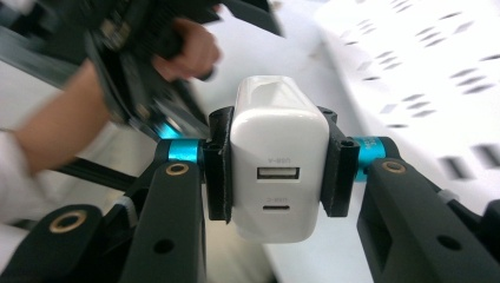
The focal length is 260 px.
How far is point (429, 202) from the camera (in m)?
0.06
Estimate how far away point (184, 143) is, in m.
0.09
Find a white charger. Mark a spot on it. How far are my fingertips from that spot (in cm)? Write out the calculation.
Where the fingertips would meet: pixel (269, 156), depth ≈ 11.2 cm
White charger: pixel (280, 132), depth ≈ 8.6 cm
Ahead = object depth - fingertip depth = 8.6 - 11.2 = -2.6 cm
Right of the fingertips ≈ 0.1 cm
Down from the fingertips ≈ -0.9 cm
Total distance = √(ahead² + right² + down²) = √((-2.6)² + 0.1² + (-0.9)²) = 2.8 cm
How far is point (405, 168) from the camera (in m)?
0.07
